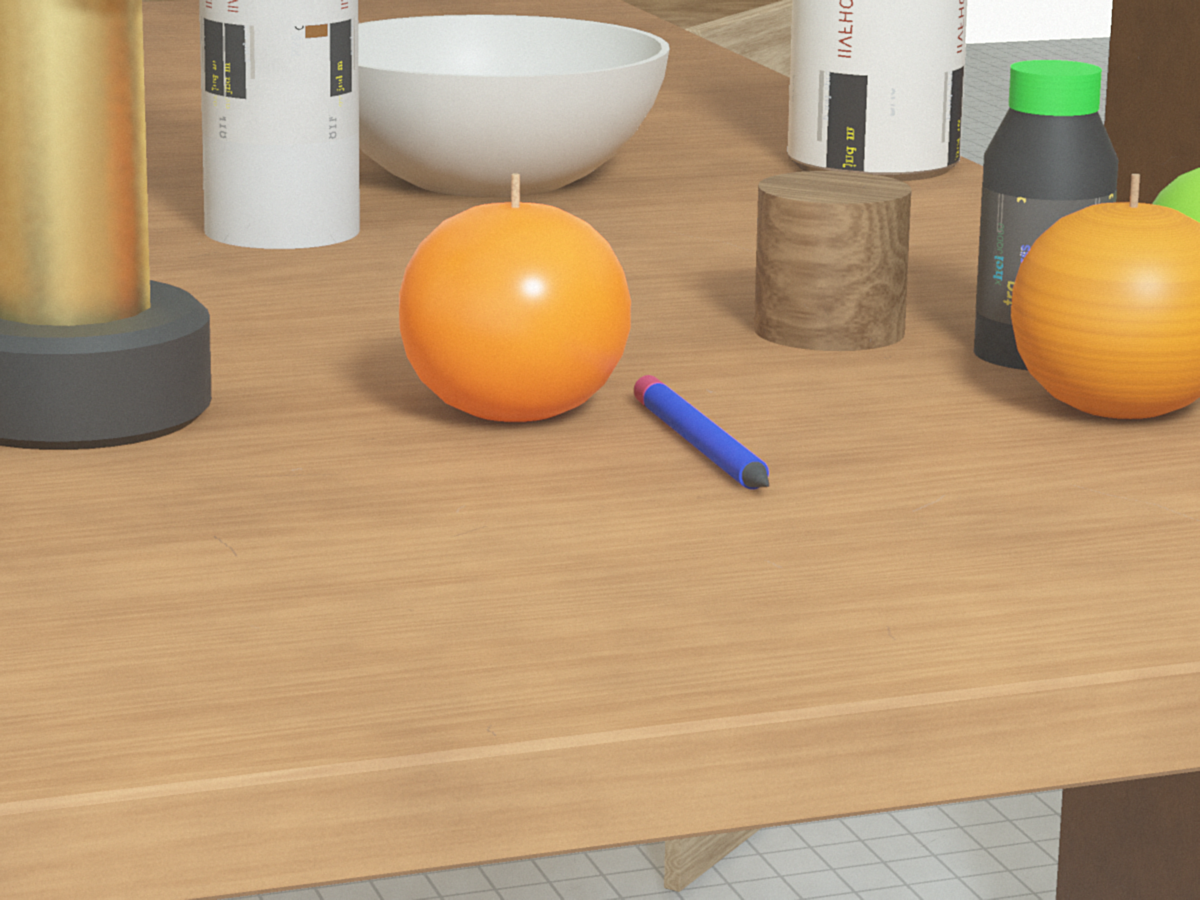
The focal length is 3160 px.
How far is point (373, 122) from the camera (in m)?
1.265
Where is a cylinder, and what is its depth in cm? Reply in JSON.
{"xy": [832, 260], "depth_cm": 106.2}
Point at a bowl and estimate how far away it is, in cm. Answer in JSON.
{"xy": [502, 112], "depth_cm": 124.3}
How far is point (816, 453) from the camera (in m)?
0.959
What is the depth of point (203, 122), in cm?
120.8
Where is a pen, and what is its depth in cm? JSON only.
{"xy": [702, 433], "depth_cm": 95.0}
